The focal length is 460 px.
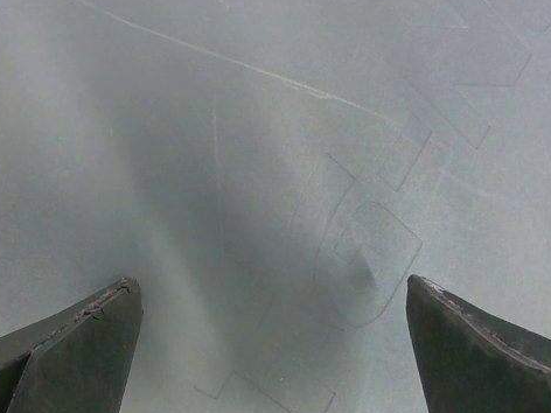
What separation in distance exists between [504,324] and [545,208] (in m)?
0.10

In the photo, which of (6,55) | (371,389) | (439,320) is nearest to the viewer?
(439,320)

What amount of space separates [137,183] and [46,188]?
0.03 meters

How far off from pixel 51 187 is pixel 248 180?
6.3cm

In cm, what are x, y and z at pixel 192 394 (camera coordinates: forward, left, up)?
(15.5, 2.9, -6.6)

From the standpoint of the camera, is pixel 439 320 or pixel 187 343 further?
pixel 187 343

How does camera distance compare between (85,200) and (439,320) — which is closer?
(439,320)

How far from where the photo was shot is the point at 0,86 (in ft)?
0.46

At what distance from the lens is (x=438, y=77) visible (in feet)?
0.55

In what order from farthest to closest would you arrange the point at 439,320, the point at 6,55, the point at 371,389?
the point at 371,389, the point at 6,55, the point at 439,320

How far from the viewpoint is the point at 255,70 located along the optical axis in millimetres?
155

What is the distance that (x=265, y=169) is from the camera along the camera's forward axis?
15.7 cm

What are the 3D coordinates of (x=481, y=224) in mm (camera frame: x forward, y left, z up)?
(172, -78, -7)

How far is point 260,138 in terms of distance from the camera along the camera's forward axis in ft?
0.51

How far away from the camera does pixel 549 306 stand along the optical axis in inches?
7.03

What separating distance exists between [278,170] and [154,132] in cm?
4.3

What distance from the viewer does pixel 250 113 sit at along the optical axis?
155 mm

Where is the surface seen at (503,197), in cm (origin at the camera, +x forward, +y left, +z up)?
(17.3, -8.6, 0.3)

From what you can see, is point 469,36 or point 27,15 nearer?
point 27,15

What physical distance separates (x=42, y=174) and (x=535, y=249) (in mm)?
180

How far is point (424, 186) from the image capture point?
167mm

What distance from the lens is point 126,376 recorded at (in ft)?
0.43

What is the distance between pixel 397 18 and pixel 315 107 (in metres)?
0.04
